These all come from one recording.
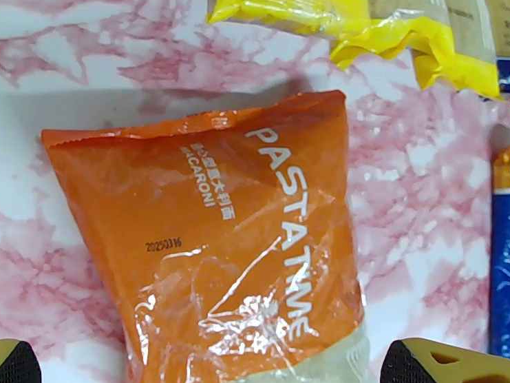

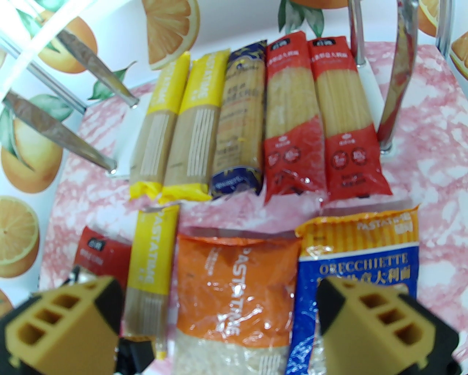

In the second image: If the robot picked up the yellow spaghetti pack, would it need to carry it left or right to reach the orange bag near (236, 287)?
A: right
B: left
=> A
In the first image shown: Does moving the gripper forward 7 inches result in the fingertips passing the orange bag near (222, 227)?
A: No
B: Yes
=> B
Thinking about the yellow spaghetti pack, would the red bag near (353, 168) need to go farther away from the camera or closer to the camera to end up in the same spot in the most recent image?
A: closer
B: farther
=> B
